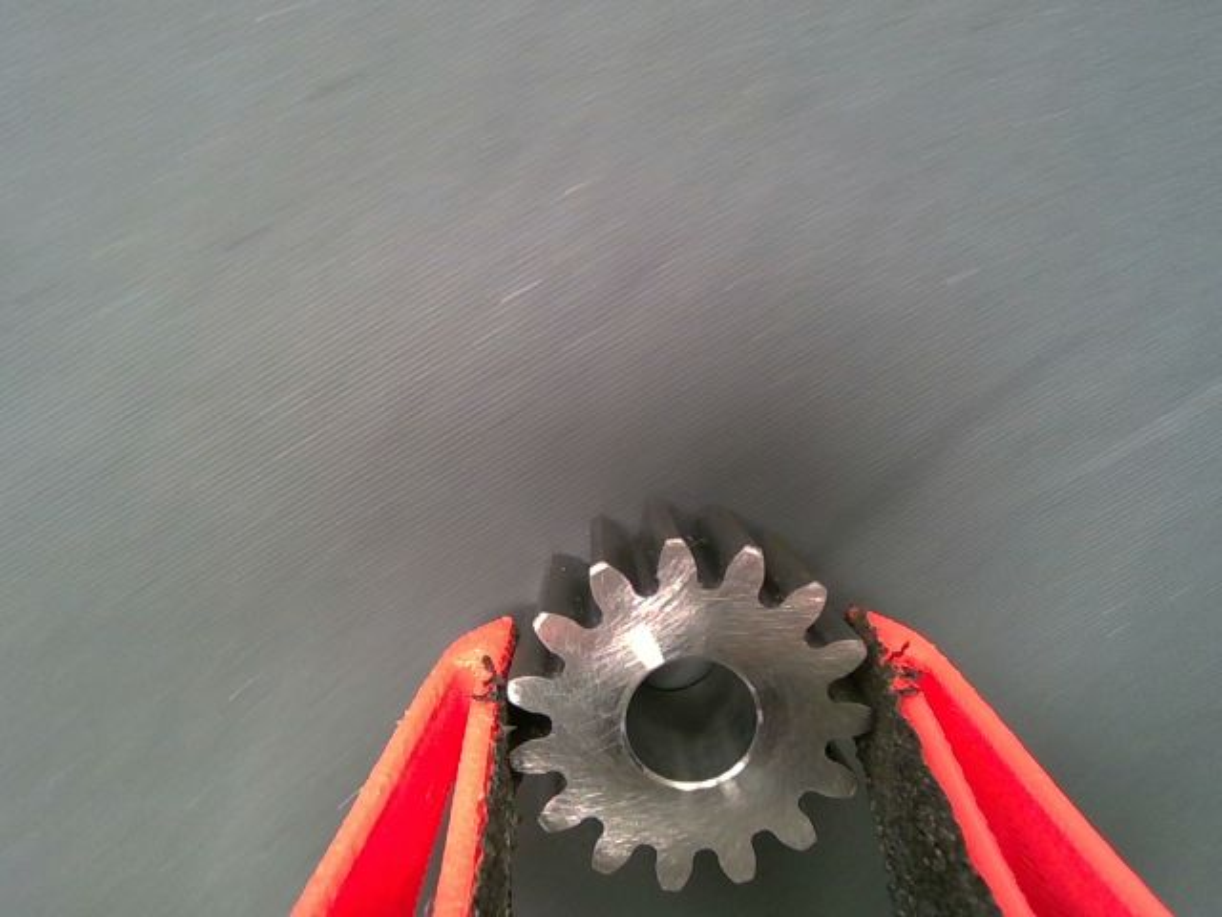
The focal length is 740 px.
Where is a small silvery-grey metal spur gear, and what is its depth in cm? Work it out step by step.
Position in the image: (690, 707)
Edges: (545, 598), (799, 796)
Apparent size = sqrt((799 - 545)^2 + (796 - 598)^2) = 322 px
Actual size: about 3.6 cm
Distance = focal length * actual size / apparent size = 740 * 3.6 / 322 = 8.3 cm
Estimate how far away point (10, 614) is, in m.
0.098
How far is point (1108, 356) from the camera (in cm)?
10.0
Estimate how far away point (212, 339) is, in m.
0.094
